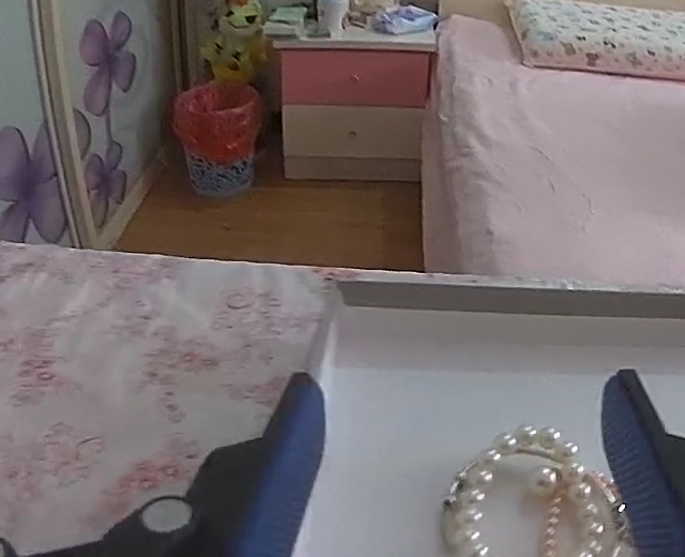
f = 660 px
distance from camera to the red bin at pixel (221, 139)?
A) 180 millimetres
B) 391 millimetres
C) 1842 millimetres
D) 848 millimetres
C)
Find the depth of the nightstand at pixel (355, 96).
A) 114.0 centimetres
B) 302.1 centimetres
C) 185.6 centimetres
C)
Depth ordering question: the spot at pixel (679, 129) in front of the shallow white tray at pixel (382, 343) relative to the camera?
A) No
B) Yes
A)
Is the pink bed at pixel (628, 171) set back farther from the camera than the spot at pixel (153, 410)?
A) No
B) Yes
B)
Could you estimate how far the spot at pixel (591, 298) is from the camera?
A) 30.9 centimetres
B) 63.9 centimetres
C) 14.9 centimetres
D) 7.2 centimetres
A)
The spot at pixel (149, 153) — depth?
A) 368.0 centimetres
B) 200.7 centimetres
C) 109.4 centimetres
B)
